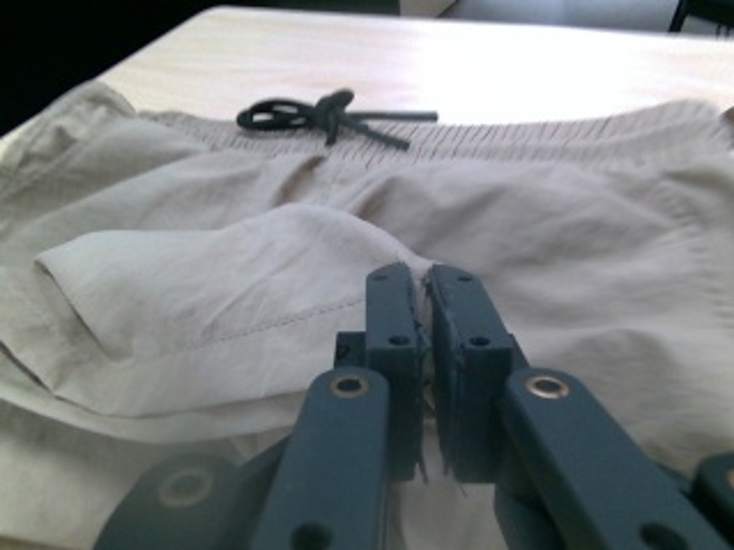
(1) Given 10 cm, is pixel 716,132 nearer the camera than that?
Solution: no
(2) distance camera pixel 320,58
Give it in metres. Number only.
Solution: 0.402
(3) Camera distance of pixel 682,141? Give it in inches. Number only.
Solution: 8.5
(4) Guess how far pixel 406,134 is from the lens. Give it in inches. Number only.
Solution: 11.3
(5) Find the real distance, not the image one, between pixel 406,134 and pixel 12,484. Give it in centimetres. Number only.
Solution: 23.7
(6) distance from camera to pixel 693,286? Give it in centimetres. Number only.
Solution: 17.6
